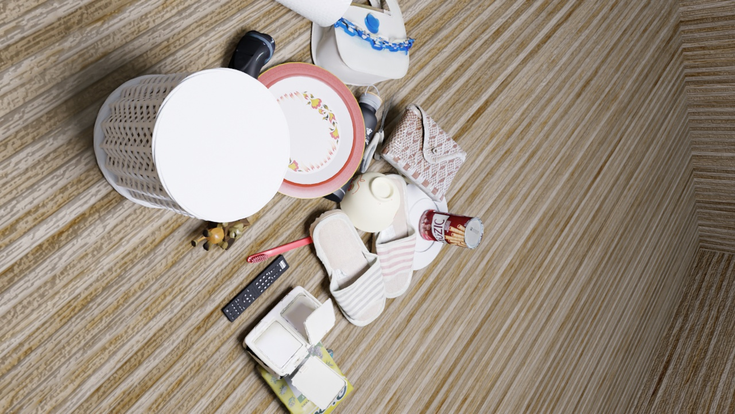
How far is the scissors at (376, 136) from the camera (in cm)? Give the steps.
Edge pixels: (392, 97), (365, 172)
Actual size across the line of sight ≈ 15.3 cm
Size in the image = √((392 - 365)² + (172 - 97)²) = 80 px
Focal length ≈ 530 px
Distance = focal length · actual size / size in the image = 530 · 15.3 / 80 = 101.4 cm
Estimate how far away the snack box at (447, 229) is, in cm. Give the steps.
Edge pixels: (419, 222), (483, 235)
Actual size across the line of sight ≈ 14.2 cm
Size in the image = √((483 - 419)² + (235 - 222)²) = 65 px
Distance = focal length · actual size / size in the image = 530 · 14.2 / 65 = 115.8 cm
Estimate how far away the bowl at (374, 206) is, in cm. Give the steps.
Edge pixels: (388, 177), (355, 227)
Actual size across the line of sight ≈ 11.4 cm
Size in the image = √((388 - 355)² + (227 - 177)²) = 60 px
Distance = focal length · actual size / size in the image = 530 · 11.4 / 60 = 100.7 cm
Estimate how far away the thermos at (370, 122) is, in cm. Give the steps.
Edge pixels: (376, 88), (336, 202)
Actual size across the line of sight ≈ 22.4 cm
Size in the image = √((376 - 336)² + (202 - 88)²) = 121 px
Distance = focal length · actual size / size in the image = 530 · 22.4 / 121 = 98.1 cm
